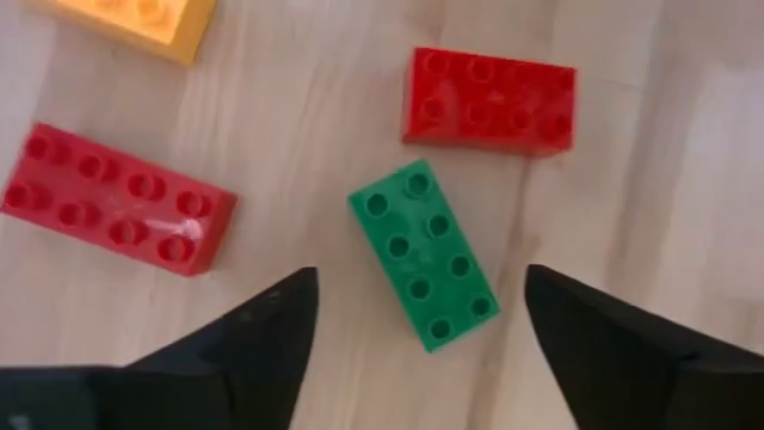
[request] If the yellow block @ (136, 18) were pushed a little toward the left edge of the frame, would it get farther from the centre? Return JSON.
[reply] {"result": "yes"}
[request] If this image were displayed mirrored, would the yellow block @ (136, 18) show up on the right or left half? Return JSON.
[reply] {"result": "right"}
[request] With y measured downward from the top of the image, whose center has the lower y number, the green block @ (425, 253) or the yellow block @ (136, 18)? Return JSON.
[reply] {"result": "the yellow block"}
